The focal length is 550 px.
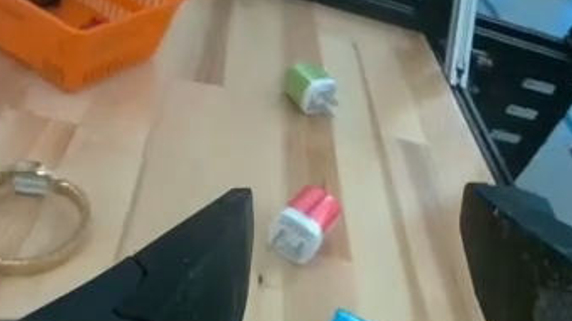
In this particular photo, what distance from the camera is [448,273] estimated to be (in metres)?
0.351

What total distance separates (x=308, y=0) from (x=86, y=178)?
379mm

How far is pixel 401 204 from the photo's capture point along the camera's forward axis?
389mm

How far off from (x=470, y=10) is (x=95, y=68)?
40.2cm

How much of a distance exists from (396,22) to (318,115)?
0.832 ft

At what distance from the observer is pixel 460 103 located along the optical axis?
0.537 meters

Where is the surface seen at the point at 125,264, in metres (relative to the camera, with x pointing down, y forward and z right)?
(0.013, 0.074, -0.021)

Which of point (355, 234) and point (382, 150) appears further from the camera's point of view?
point (382, 150)

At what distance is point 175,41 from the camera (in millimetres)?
465

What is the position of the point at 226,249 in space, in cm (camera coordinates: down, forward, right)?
(1.3, 8.3, -0.9)

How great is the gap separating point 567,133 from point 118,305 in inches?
109.55

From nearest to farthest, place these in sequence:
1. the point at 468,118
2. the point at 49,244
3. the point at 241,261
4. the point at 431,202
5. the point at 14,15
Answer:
the point at 241,261
the point at 49,244
the point at 14,15
the point at 431,202
the point at 468,118

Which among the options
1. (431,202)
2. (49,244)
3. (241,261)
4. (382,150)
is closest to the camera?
(241,261)

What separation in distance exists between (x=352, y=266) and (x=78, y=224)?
0.514 feet

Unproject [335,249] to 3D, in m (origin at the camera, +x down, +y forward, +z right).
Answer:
(0.054, 0.338, 0.031)

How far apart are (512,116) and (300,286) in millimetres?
515

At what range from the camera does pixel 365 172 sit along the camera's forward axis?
40.5 centimetres

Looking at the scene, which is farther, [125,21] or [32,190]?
[125,21]

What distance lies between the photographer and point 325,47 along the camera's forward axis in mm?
539

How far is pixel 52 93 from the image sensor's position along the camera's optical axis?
1.211ft

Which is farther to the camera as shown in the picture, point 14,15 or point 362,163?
point 362,163

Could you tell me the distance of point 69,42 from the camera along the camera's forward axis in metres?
0.340

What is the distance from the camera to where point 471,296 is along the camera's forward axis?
1.120 ft
